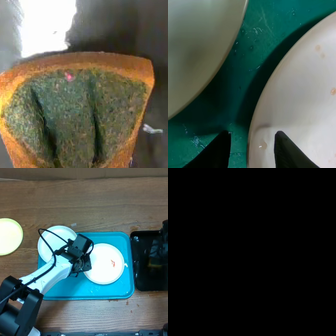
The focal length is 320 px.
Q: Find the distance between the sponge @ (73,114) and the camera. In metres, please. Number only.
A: 0.103
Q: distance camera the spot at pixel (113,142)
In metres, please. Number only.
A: 0.106
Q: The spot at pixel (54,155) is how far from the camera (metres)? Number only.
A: 0.104
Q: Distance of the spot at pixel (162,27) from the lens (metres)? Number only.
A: 0.124
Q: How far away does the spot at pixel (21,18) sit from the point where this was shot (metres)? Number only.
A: 0.126
